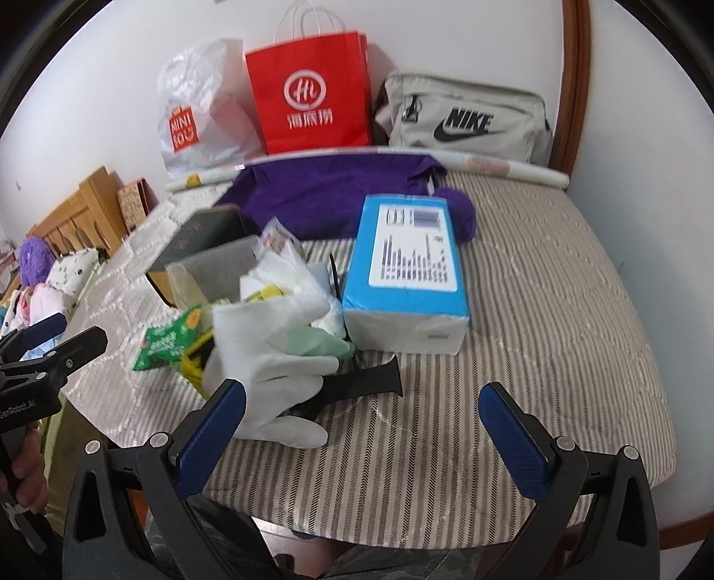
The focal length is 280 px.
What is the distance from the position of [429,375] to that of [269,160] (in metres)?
0.464

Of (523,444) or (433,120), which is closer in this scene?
(523,444)

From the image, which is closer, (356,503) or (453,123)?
(356,503)

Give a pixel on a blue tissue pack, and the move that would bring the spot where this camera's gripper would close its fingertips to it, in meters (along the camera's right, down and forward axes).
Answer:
(409, 267), offset (0.034, -0.063, 0.074)

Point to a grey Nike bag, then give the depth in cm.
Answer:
(463, 120), 39.9 cm

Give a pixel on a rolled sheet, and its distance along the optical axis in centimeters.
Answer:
[500, 167], 41.5 centimeters

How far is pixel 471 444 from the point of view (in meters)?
0.173

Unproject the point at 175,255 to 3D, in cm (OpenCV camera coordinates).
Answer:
(-19.7, -5.0, 23.8)

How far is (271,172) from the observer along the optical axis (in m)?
0.449

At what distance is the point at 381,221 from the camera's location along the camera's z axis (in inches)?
9.67

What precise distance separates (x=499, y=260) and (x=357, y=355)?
20.0 cm

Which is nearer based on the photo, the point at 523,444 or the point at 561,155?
the point at 523,444

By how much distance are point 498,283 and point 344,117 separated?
43.1 cm

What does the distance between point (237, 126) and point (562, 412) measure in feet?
2.294

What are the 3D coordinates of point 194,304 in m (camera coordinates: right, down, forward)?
(-0.166, 0.001, 0.235)

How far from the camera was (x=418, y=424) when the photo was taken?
187mm

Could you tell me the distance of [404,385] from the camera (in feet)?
0.676

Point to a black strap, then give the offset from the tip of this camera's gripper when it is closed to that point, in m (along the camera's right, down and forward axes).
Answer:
(358, 389), offset (-0.004, 0.024, 0.056)

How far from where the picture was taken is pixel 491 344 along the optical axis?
0.736 ft

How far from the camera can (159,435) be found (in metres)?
0.062

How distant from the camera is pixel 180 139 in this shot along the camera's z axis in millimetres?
420
